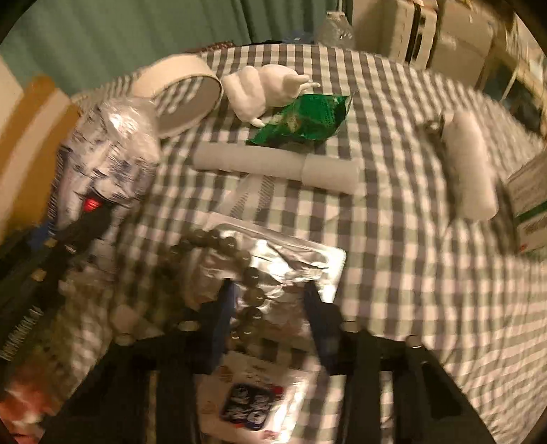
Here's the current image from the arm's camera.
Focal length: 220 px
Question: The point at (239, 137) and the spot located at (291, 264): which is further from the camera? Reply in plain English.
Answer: The point at (239, 137), it's more distant.

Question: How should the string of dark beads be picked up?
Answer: Gently, without tugging the string.

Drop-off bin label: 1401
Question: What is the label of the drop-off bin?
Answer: The drop-off bin is labelled 1401.

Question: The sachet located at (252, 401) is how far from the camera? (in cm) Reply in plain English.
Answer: Maybe 9.4 cm.

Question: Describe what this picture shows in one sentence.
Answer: Dark gripper fingers hover over a striped woven cloth scattered with small items, including a shiny green wrapper, pale cylindrical pieces, a clear packet and a string of dark beads.

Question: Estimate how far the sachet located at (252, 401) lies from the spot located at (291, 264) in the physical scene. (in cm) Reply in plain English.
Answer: Approximately 8.8 cm.

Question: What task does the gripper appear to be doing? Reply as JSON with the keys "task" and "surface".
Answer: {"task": "reaching for or picking up small items", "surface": "striped woven cloth"}

